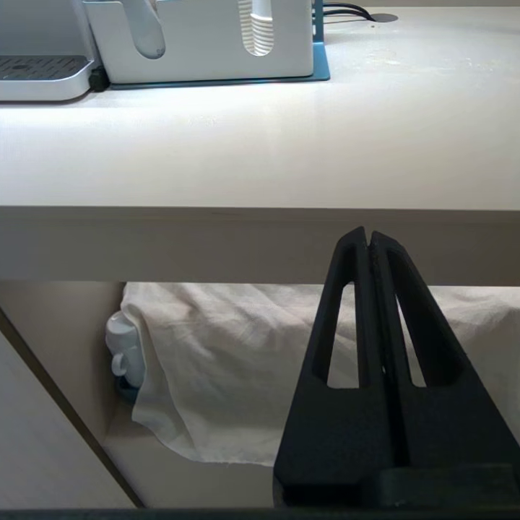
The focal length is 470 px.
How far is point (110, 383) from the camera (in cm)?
79.2
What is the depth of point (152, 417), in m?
0.79
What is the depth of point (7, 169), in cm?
48.0
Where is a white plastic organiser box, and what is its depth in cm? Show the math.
Pixel: (200, 40)
Opposite edges: (96, 42), (312, 42)
Size in pixels = 312 - 96 = 216 px
Real size ≈ 27.6 cm
Distance = focal length × real size / size in pixels = 470 × 27.6 / 216 = 60.1 cm
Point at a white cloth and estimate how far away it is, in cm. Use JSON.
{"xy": [226, 331], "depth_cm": 75.5}
